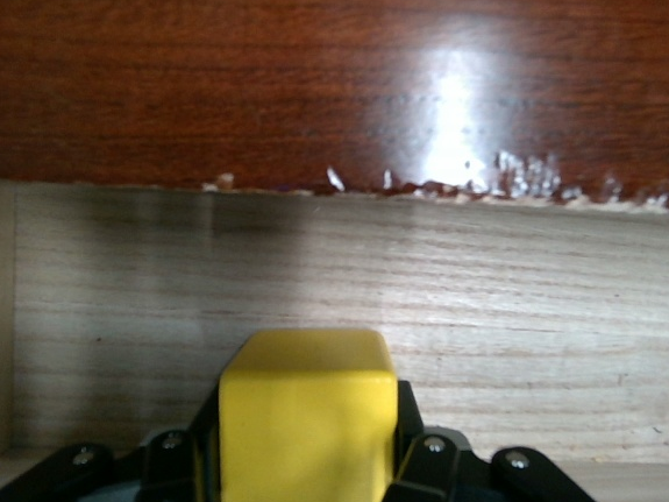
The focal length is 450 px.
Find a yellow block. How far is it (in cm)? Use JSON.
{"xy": [310, 402], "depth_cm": 12.5}
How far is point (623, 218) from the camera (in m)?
0.180
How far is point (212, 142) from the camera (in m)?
0.086
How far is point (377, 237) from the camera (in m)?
0.175
